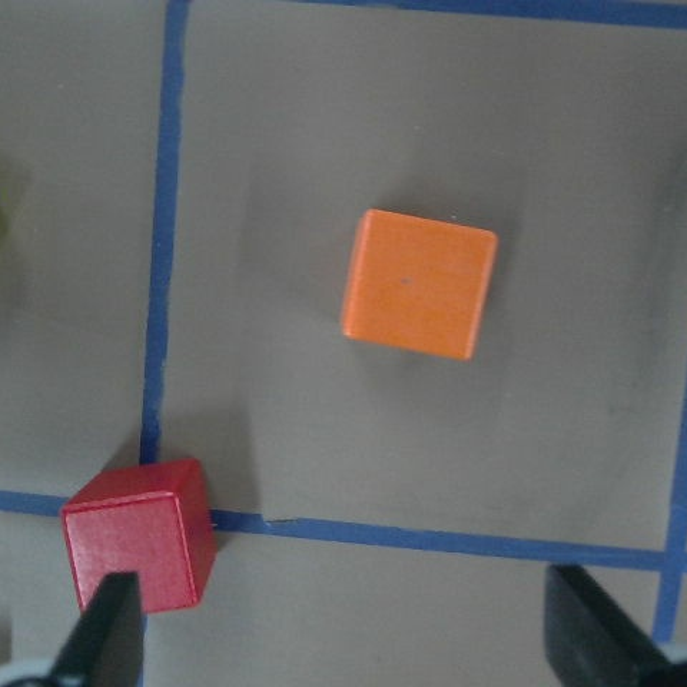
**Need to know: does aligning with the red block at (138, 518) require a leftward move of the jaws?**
yes

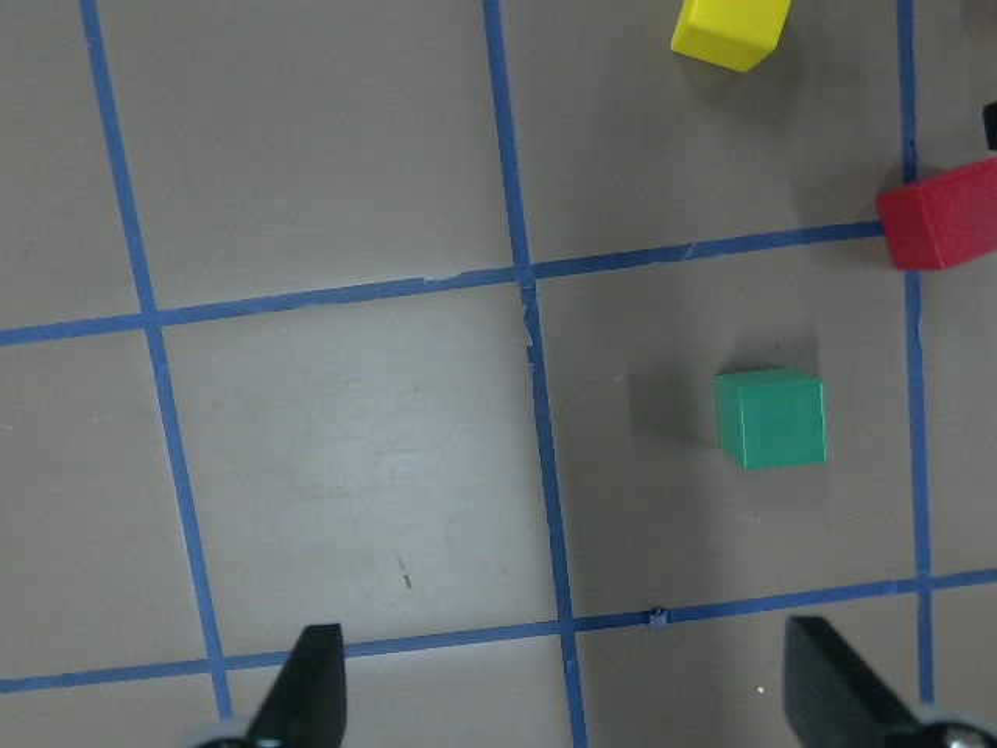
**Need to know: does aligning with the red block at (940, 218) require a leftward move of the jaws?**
no

